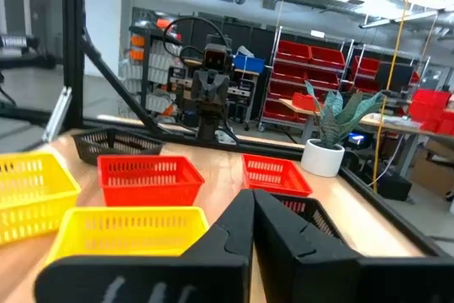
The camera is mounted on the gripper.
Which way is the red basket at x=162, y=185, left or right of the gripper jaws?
left
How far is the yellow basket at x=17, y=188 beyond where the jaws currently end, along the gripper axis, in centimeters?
26.1 cm
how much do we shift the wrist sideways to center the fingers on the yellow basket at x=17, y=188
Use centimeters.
left by 31.7 cm
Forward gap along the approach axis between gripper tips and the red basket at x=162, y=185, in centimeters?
24.9 cm
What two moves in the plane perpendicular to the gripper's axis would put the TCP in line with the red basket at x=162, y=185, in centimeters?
left by 9.7 cm; down by 12.2 cm
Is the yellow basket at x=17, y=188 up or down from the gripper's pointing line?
down
